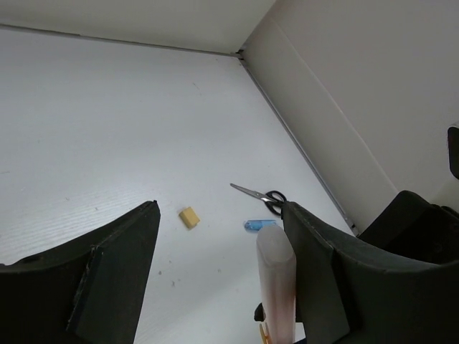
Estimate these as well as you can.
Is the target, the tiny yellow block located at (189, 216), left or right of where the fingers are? left
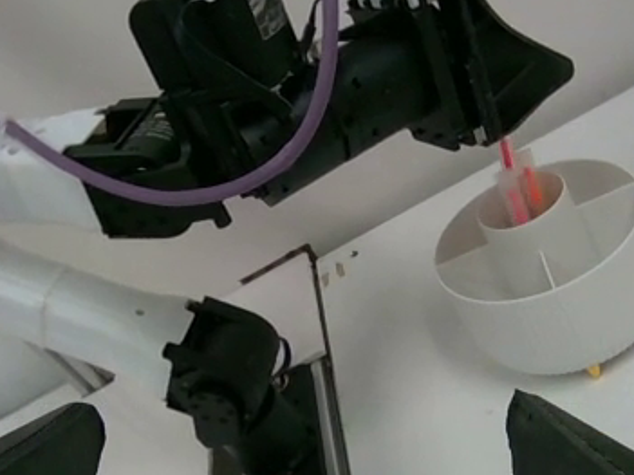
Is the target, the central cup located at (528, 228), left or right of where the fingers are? right
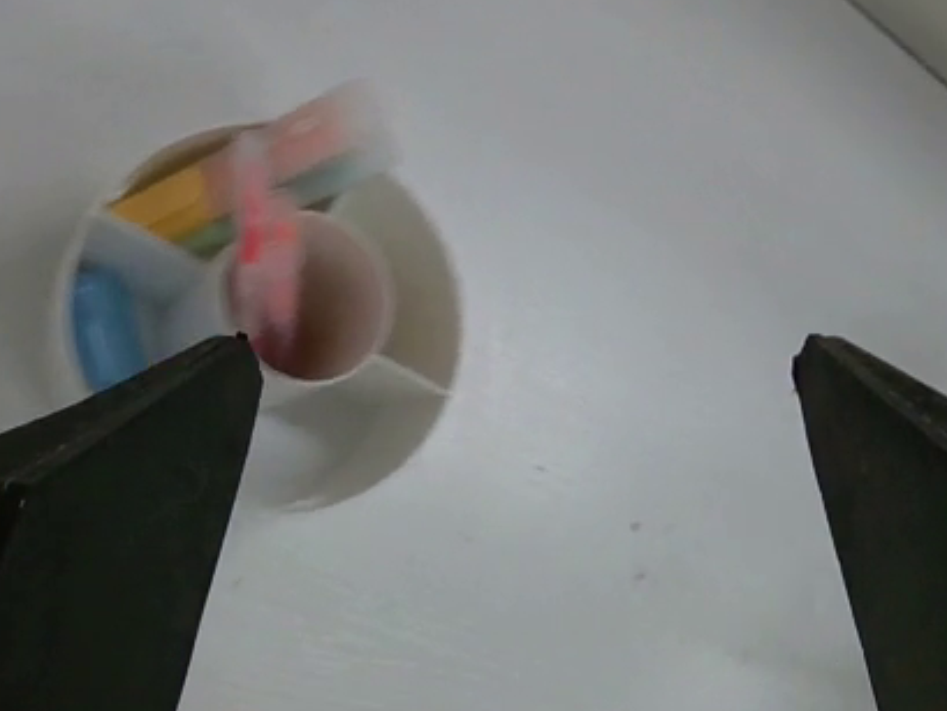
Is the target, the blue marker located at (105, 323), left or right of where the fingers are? left
